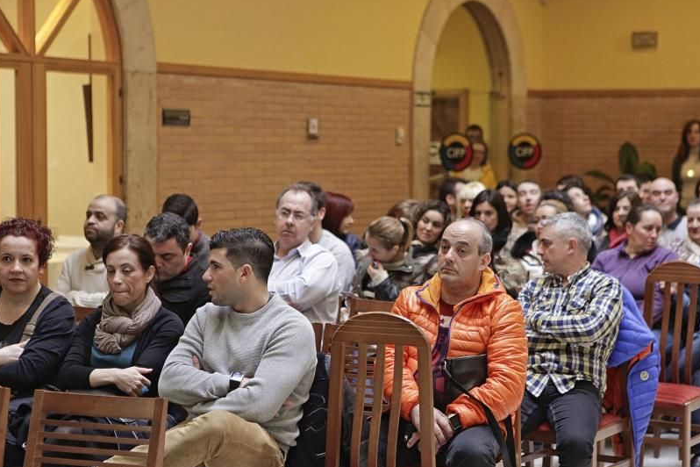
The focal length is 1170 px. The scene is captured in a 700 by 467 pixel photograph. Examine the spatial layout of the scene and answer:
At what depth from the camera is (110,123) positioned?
342 inches

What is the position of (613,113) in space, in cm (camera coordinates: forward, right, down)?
(1450, 329, -149)

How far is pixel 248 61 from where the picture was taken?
990 centimetres

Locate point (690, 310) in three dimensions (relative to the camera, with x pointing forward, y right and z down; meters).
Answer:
(5.59, 1.64, 0.37)

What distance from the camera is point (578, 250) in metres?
4.92

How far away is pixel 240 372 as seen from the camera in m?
3.98

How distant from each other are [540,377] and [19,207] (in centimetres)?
443

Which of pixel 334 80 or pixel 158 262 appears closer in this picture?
pixel 158 262

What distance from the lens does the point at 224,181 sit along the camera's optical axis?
964 centimetres

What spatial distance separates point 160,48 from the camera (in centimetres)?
900

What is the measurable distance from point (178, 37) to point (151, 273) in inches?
197

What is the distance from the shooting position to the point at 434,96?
14824 millimetres

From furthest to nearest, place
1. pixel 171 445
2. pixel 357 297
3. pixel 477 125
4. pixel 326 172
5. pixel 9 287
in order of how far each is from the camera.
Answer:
pixel 477 125
pixel 326 172
pixel 357 297
pixel 9 287
pixel 171 445

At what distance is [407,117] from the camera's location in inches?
479

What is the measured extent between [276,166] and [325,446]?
6429 mm

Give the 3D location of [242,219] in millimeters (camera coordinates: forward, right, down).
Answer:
(9866, -903, -122)

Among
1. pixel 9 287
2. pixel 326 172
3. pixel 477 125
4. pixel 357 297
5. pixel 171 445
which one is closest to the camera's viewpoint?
pixel 171 445

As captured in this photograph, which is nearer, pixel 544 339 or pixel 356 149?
pixel 544 339

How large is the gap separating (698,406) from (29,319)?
310 cm

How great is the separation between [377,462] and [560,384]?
3.91ft

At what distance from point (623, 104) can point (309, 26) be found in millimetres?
5366

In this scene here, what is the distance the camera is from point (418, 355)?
12.2 feet
